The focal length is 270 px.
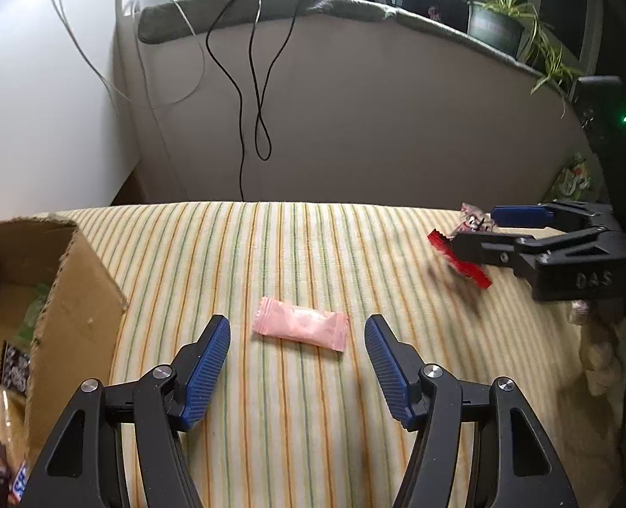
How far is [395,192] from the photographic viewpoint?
582 millimetres

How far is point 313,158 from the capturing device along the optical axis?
50.2 centimetres

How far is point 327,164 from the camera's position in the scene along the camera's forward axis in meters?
0.513

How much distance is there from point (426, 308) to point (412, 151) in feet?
1.471

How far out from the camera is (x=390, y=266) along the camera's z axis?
0.172 metres

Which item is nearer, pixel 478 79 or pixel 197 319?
pixel 197 319

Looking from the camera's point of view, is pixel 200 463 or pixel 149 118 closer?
pixel 200 463

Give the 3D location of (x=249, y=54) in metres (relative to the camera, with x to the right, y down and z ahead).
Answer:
(-0.099, -0.326, 0.335)

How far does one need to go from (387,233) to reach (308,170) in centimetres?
37.0

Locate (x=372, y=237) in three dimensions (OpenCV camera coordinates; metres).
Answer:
(0.043, -0.012, 0.187)

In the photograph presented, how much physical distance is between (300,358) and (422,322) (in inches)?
2.99

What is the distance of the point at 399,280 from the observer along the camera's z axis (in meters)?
0.166

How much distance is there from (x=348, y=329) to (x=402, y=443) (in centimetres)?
7.1

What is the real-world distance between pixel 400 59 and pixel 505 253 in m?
0.422

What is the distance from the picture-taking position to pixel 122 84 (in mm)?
313

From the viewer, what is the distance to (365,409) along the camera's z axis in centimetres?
11.3

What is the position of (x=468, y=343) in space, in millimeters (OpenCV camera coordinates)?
(99, 56, 141)

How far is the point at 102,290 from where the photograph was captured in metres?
0.103

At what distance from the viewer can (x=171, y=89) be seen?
0.358 meters

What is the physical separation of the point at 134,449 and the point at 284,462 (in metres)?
0.074

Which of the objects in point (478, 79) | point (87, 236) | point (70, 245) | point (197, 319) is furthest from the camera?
point (478, 79)

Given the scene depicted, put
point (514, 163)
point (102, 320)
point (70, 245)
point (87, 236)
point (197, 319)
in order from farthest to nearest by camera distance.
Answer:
point (514, 163), point (87, 236), point (197, 319), point (102, 320), point (70, 245)

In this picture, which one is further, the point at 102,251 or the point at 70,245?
the point at 102,251
